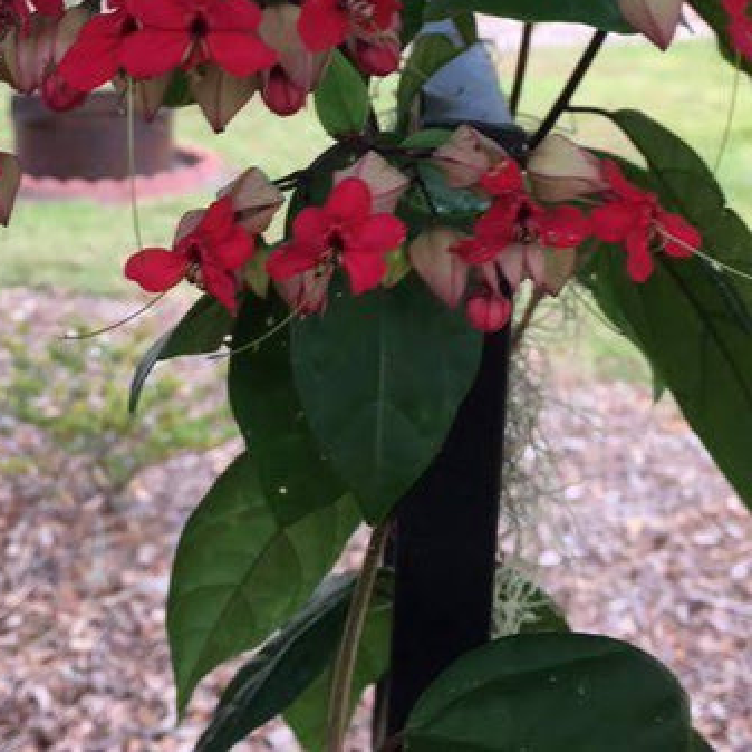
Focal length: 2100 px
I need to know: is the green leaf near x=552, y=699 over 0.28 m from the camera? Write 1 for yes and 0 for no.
1

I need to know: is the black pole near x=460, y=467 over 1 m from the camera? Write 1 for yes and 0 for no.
0

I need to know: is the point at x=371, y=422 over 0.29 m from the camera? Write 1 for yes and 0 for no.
1

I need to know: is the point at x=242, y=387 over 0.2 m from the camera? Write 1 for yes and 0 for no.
1

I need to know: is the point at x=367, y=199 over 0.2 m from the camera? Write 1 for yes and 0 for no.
1

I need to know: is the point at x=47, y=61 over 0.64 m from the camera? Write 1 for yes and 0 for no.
0

